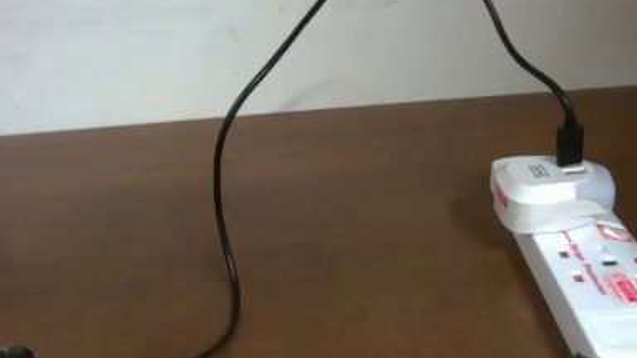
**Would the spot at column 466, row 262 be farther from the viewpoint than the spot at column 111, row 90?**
no

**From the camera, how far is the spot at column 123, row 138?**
I'd estimate 23.4 inches.

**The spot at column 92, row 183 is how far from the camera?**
Estimated at 20.2 inches.

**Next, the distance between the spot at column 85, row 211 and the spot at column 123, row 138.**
They're about 5.8 inches apart.

